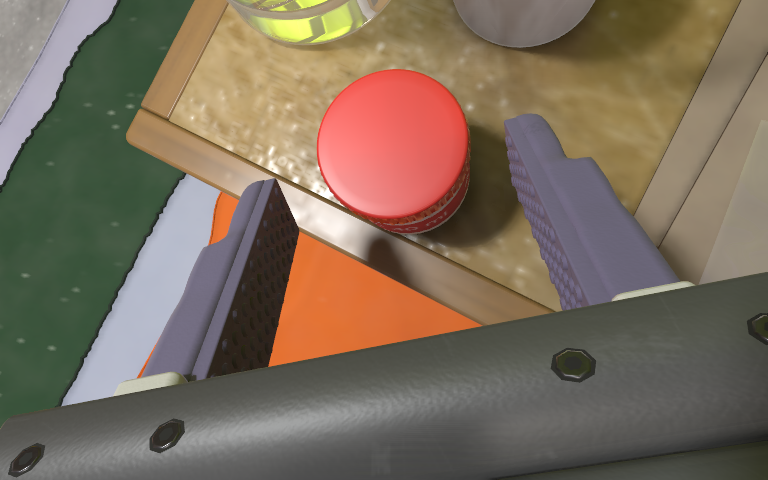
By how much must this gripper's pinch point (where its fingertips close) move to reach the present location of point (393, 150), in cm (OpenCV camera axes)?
(0.0, -1.0, 0.7)

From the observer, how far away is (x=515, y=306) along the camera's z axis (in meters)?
0.190

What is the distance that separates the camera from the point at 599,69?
0.639 feet

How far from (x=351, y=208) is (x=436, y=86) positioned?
0.045m

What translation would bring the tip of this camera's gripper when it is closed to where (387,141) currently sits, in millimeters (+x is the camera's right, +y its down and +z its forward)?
(-2, -12, 8)

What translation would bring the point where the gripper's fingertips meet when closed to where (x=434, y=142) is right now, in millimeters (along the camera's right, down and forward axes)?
(12, -12, 5)

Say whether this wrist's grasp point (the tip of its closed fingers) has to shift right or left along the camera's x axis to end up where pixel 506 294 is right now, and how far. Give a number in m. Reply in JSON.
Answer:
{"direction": "right", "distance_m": 0.042}

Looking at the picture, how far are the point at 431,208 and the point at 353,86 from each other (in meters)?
0.046

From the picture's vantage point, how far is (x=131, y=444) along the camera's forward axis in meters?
0.066

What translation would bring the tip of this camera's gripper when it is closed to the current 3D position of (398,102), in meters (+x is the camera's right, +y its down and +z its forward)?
(0.001, -0.025, 0.009)

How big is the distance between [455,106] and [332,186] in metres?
0.045

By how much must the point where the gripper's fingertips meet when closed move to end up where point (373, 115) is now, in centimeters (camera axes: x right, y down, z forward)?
(-0.6, -2.1, 1.0)

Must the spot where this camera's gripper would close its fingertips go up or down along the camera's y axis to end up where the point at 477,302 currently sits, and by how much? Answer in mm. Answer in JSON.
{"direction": "down", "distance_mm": 41}

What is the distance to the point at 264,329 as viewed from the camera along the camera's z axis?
0.120m

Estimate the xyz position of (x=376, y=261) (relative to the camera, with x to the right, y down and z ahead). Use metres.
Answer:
(-0.003, 0.008, 0.202)

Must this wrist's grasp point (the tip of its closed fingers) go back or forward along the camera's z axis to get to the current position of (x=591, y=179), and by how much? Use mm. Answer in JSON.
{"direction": "back", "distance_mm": 45}

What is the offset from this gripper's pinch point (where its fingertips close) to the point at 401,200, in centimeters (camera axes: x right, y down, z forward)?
(0.2, 0.6, 0.5)

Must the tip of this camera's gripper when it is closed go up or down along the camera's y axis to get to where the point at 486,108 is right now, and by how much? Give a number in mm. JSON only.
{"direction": "up", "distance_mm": 33}

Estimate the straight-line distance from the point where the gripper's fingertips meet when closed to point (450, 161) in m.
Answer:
0.018

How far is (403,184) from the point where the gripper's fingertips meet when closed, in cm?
0.6
